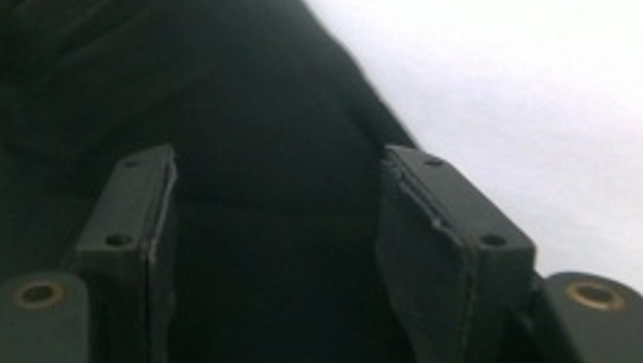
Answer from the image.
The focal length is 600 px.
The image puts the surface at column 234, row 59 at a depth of 17.0 cm.
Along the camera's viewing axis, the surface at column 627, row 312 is 7.0 cm out.
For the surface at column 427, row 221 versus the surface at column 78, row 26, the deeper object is the surface at column 78, row 26.
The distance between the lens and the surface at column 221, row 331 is 12.3 cm.
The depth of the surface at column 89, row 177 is 15.0 cm.
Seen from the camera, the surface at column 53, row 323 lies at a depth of 5.8 cm.
